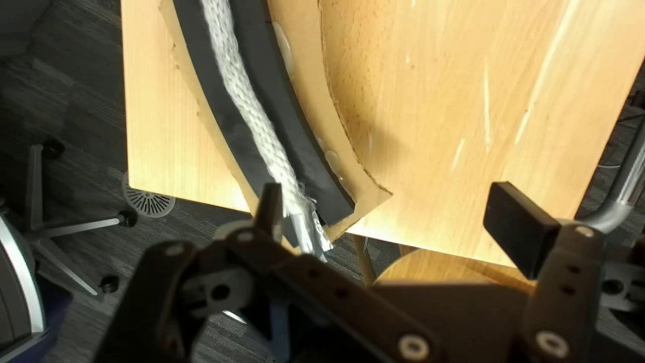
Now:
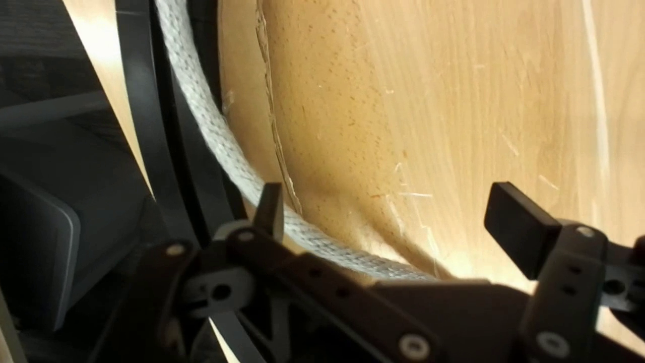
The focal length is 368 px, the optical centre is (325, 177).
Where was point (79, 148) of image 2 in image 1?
out of view
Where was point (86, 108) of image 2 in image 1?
out of view
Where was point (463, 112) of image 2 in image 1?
out of view
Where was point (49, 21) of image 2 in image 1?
out of view
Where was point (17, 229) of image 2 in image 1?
out of view
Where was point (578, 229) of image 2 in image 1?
on the gripper
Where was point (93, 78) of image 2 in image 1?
out of view
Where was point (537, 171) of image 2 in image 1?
out of view
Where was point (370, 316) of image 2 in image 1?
on the gripper
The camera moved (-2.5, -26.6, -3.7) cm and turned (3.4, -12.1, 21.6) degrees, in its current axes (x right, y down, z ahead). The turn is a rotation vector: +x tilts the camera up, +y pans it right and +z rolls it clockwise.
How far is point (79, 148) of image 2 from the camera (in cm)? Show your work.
In image 1: out of view, so can't triangulate
Depth by eye ~ 133.0 cm
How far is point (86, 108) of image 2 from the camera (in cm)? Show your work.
In image 1: out of view, so can't triangulate
Depth by eye ~ 109.8 cm
